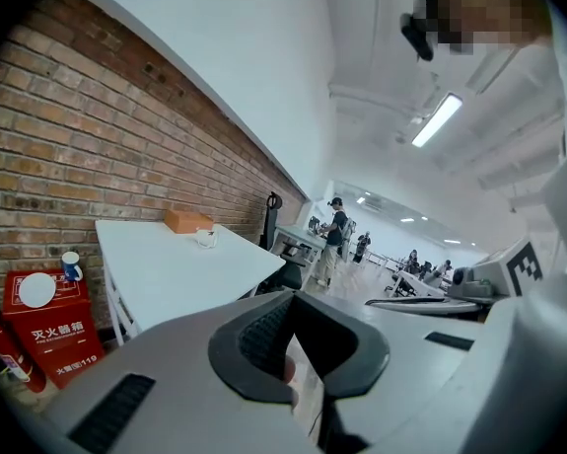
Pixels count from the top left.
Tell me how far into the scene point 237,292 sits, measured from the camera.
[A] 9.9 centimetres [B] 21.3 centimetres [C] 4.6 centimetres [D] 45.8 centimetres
D
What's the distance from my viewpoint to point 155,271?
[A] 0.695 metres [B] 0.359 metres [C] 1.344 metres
B
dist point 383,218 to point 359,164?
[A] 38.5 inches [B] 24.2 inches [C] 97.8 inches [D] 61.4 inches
C
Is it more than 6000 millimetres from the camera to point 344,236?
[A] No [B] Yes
A
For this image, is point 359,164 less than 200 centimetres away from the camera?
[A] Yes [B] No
B
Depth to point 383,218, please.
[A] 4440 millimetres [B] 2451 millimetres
A
